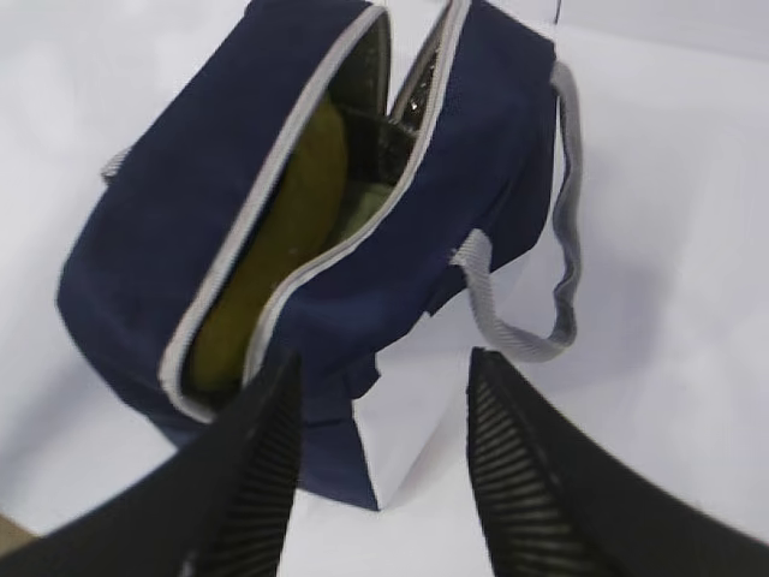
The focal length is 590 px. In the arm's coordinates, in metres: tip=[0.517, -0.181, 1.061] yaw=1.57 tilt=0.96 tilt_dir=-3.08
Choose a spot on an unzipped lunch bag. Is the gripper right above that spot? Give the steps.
Unzipped lunch bag: pixel (362, 253)
Where the gripper would land: (412, 534)
Gap right in the picture ≈ -0.013 m
Gap up in the picture ≈ 0.091 m
Picture right, in the arm's axes = (cos(yaw), sin(yaw)) = (cos(1.57), sin(1.57)) = (0.001, 1.000)
Picture up, in the arm's axes = (-sin(yaw), cos(yaw)) = (-1.000, 0.001)
Move = gap right × picture right + gap up × picture up = -0.013 × (0.001, 1.000) + 0.091 × (-1.000, 0.001) = (-0.091, -0.013) m
New position = tip + move = (0.517, -0.181) + (-0.091, -0.013) = (0.426, -0.194) m
Distance to move = √((-0.091)² + (-0.013)²) = 0.092 m
Lined up (within 0.02 m)? 0.092 ≥ 0.02, so no
